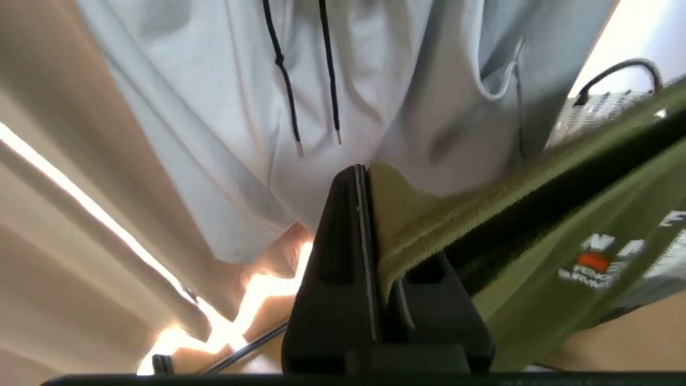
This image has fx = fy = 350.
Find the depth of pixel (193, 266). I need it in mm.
~725 mm
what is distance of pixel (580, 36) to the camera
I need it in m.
~0.238 m
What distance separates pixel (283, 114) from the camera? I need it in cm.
~36.2 cm
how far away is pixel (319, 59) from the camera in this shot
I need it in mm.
~302 mm
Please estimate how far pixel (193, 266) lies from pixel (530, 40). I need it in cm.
~69.2 cm
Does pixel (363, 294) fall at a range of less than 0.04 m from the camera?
nope
